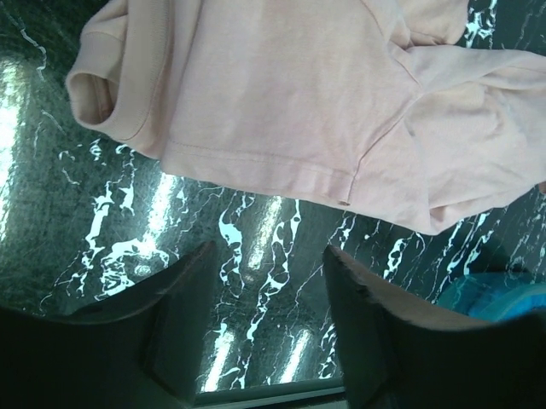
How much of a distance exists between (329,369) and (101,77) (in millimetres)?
401

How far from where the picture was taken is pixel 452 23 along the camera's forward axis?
0.279m

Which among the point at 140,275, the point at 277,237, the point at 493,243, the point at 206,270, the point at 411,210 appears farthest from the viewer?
the point at 493,243

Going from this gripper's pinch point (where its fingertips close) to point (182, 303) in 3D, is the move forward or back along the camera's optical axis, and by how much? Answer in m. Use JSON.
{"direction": "back", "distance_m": 0.053}

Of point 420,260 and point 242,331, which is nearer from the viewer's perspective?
point 242,331

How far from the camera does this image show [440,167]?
1.203 feet

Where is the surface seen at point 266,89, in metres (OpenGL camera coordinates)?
(-0.005, 0.084, -0.237)

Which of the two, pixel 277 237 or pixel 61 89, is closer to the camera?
pixel 61 89

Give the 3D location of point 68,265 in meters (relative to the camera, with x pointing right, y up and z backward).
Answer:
(-0.143, -0.040, -0.229)

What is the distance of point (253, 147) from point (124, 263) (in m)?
0.129

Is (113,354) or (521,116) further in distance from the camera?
(521,116)

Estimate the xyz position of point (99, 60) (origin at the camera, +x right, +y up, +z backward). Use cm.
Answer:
(-9.5, 8.0, -17.9)

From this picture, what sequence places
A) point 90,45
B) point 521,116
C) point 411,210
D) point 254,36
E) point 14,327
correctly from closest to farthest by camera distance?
point 14,327 < point 90,45 < point 254,36 < point 411,210 < point 521,116

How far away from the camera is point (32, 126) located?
19.2cm

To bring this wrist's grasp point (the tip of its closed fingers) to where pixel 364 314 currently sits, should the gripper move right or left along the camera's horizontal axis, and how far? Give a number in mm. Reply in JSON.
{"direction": "right", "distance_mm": 26}

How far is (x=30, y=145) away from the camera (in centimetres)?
19.4

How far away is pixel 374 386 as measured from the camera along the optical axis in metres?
0.079

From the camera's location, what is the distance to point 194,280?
10.9 cm

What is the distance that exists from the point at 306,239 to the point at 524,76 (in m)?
0.304

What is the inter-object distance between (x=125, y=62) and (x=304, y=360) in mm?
352

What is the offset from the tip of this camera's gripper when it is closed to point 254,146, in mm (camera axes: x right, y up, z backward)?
(-12, 63, -89)

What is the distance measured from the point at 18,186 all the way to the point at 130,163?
65mm

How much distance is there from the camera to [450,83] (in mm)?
294

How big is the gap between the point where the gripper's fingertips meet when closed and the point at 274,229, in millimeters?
150

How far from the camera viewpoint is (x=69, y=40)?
0.185 metres

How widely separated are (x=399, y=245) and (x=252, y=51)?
28.0cm

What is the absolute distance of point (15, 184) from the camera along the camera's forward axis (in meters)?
0.198
